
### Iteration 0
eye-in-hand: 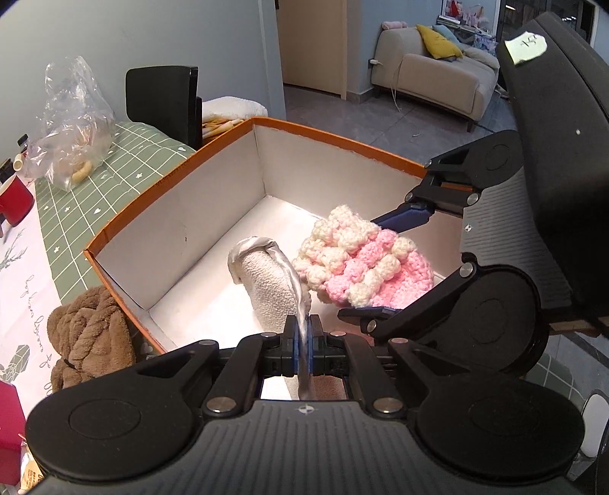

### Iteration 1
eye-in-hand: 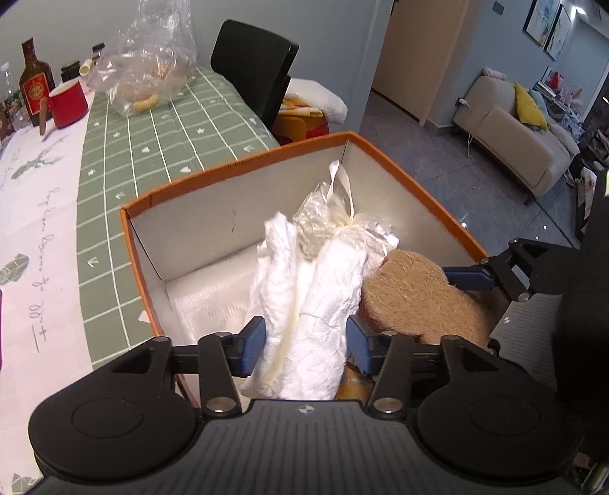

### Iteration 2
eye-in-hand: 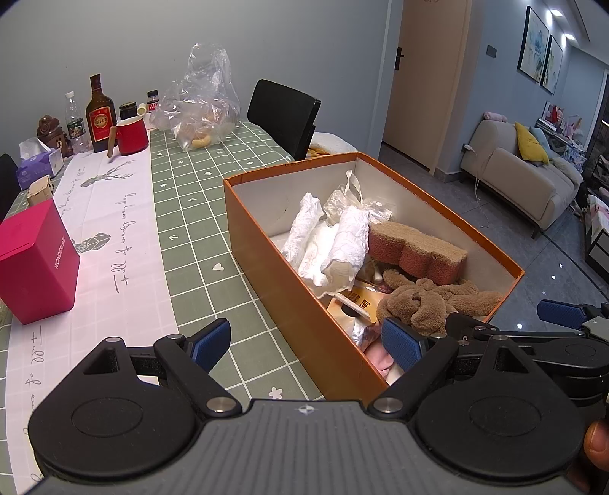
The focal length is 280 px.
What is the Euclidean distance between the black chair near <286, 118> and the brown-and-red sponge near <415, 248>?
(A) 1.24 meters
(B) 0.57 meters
(B)

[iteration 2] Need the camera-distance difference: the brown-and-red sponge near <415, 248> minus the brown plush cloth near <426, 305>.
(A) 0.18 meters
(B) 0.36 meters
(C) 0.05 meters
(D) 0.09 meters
(C)

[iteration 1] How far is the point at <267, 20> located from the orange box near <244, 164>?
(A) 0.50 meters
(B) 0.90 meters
(B)

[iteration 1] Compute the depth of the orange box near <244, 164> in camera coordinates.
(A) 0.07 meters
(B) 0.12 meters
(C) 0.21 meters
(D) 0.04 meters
(C)

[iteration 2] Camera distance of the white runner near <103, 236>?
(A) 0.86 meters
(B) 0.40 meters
(B)

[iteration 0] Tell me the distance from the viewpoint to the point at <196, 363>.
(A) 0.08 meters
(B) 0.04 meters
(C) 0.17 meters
(A)

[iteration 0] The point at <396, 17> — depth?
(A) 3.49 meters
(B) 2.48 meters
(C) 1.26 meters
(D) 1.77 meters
(D)

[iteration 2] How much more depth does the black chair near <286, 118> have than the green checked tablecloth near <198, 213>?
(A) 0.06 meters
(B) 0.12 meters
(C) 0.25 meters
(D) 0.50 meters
(C)

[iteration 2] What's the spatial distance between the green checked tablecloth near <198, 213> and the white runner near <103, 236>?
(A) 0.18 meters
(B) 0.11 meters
(A)

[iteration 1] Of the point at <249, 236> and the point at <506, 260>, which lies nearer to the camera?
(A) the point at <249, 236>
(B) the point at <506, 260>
(B)

